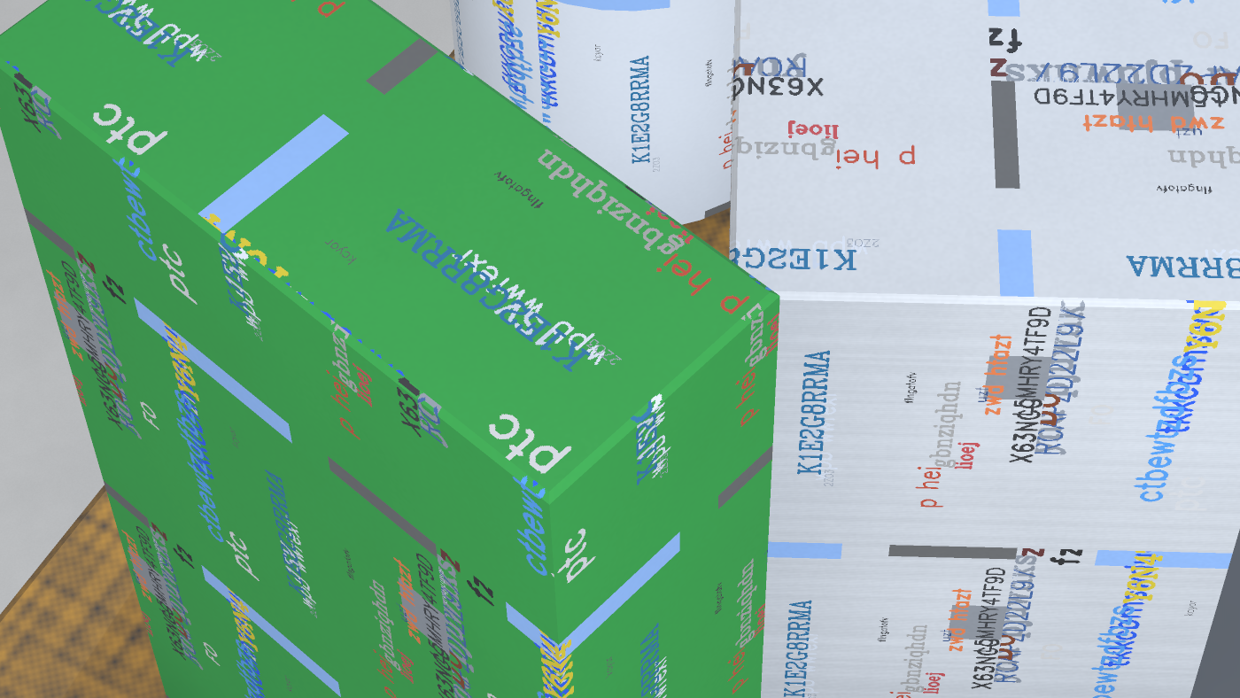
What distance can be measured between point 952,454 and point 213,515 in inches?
4.00

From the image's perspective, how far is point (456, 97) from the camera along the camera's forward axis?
34.9 centimetres

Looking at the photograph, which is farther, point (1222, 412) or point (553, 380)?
point (1222, 412)

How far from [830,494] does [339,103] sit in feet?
0.35

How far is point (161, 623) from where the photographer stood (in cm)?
46.0

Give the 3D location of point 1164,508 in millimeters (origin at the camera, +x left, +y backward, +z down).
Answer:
(-77, -421, 23)

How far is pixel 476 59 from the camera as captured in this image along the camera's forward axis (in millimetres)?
526

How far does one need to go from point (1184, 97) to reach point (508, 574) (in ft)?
0.40

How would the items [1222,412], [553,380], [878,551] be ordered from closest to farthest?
[553,380] < [1222,412] < [878,551]

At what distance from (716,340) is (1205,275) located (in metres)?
0.09

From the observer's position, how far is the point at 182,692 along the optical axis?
47.7cm

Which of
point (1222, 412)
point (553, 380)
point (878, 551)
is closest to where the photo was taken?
point (553, 380)

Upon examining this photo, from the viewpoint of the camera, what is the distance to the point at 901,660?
46.0 centimetres

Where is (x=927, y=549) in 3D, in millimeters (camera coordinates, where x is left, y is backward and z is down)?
(-45, -433, 29)

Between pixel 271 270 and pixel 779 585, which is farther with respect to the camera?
pixel 779 585

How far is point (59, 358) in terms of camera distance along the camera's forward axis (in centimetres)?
134.9

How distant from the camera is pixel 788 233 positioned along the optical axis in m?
0.39

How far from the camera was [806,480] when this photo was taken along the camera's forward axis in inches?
16.49

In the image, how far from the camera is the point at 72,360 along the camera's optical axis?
0.41 metres

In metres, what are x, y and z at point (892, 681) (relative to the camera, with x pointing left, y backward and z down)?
(-0.042, -0.465, 0.052)

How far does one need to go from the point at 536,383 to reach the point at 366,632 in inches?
3.01
